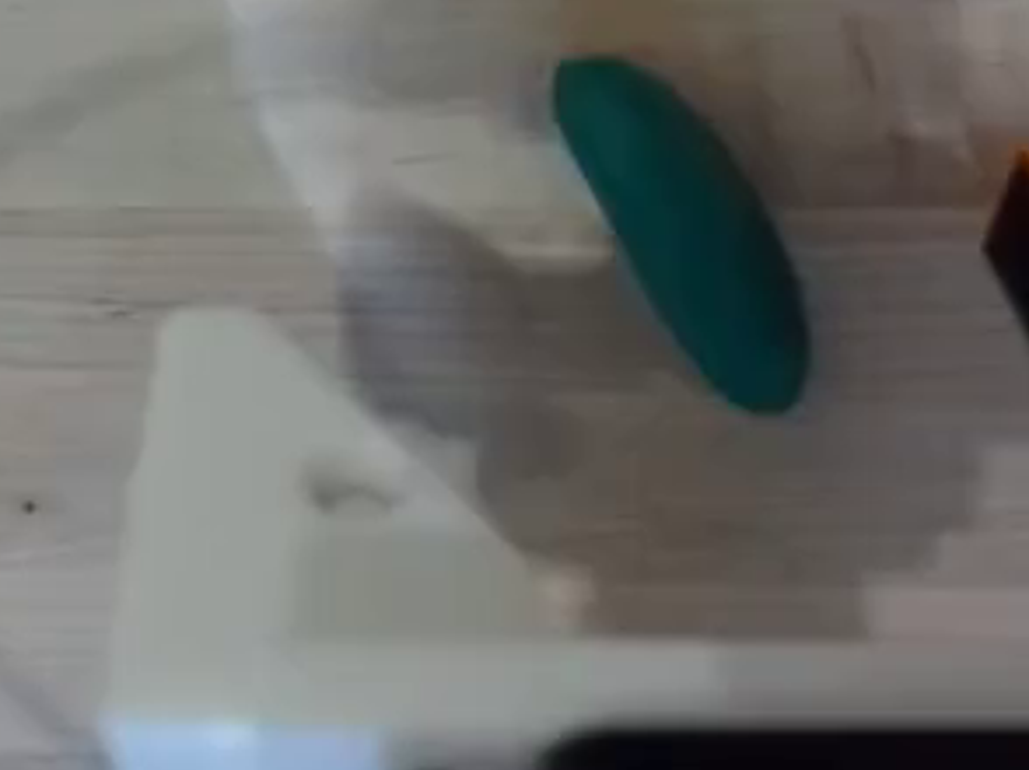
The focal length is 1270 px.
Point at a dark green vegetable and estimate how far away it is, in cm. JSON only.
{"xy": [684, 211], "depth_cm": 28.5}
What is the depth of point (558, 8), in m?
0.321
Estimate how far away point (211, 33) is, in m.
0.327
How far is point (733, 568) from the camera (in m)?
0.306
